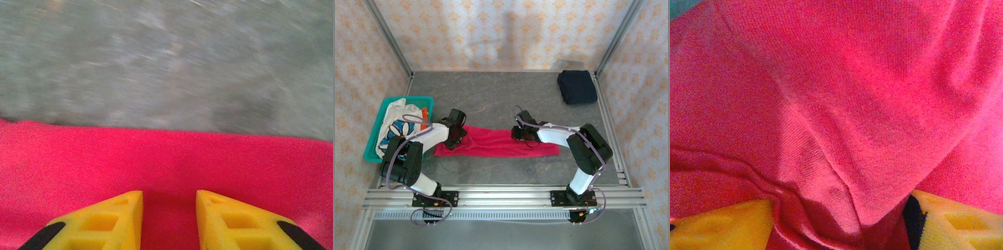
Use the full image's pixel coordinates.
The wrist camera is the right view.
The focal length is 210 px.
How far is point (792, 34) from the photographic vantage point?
74 millimetres

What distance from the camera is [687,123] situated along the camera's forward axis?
80 millimetres

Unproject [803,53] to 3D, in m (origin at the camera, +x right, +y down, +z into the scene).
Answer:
(-0.011, -0.026, 0.075)

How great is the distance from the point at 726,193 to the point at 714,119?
3.1 cm

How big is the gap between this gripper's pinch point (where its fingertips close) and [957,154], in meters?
0.06

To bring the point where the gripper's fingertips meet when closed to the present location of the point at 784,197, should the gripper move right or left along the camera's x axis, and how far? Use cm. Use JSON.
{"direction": "left", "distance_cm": 2.2}

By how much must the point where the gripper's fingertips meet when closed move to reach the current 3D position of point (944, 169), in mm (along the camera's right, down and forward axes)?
(50, -14, 0)

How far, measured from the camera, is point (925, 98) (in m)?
0.08

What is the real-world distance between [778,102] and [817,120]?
1.7 cm

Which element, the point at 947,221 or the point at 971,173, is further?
the point at 971,173

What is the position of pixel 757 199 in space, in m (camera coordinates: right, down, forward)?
(-0.032, 0.031, 0.086)

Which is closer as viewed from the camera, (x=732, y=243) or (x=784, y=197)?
(x=732, y=243)

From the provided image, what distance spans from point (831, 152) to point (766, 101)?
0.03 m

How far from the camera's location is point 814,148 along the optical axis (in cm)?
8.2

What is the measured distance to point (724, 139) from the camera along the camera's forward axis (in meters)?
0.08

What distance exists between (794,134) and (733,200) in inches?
1.47

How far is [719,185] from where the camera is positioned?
0.273 ft

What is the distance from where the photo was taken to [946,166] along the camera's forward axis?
0.307 ft

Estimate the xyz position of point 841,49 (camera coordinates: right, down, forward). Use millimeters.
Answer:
(3, -29, 77)

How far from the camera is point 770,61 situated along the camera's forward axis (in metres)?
0.07

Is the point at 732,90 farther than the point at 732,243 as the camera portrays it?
Yes

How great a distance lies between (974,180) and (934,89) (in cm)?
4.8

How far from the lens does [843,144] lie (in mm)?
80

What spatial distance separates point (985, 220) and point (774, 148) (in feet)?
0.26
